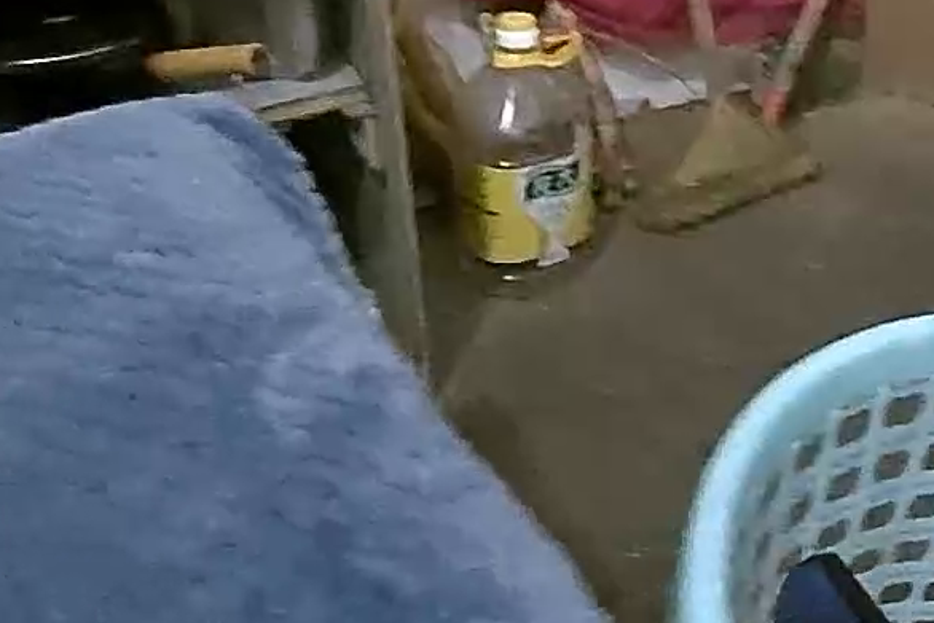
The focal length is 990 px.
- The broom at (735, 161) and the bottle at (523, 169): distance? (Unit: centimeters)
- 41.3 centimeters
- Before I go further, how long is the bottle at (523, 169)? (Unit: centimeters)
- 30.7 centimeters
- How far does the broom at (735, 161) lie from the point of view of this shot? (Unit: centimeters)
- 133.8 centimeters
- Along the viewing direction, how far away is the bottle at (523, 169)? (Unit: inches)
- 44.1 inches
